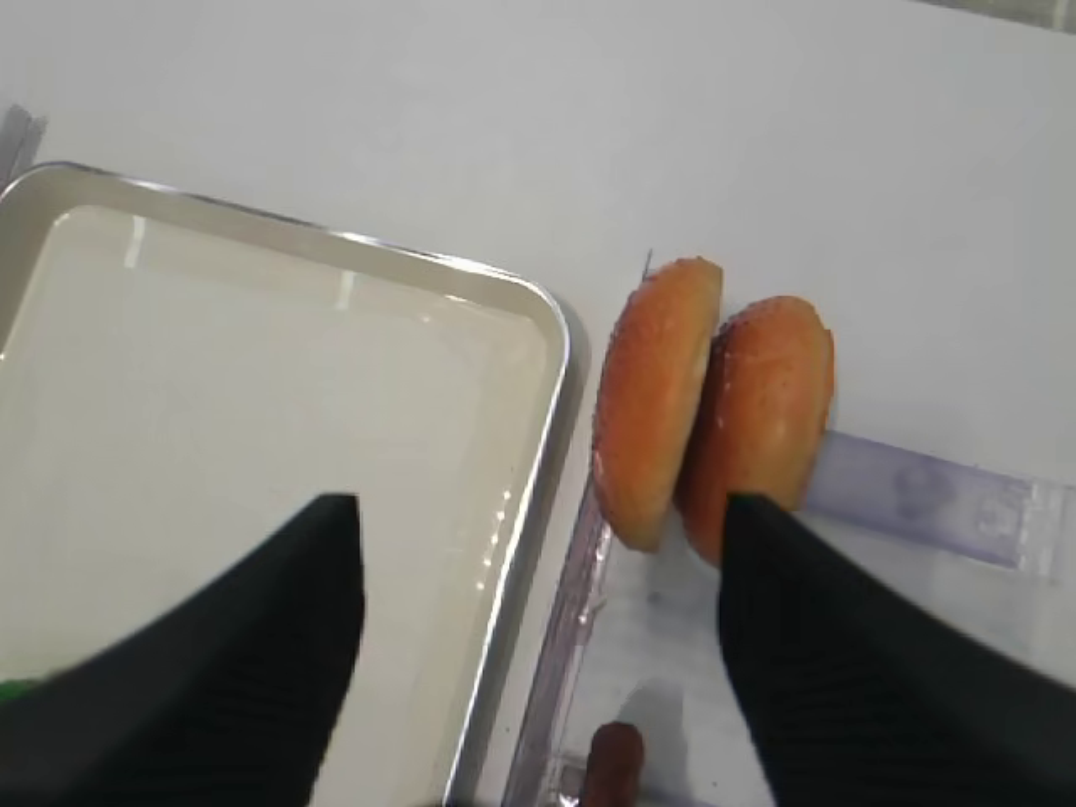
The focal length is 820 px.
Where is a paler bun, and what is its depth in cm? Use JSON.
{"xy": [659, 348], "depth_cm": 22.5}
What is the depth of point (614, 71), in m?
0.359
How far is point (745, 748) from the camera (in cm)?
31.0
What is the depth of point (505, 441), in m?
0.336
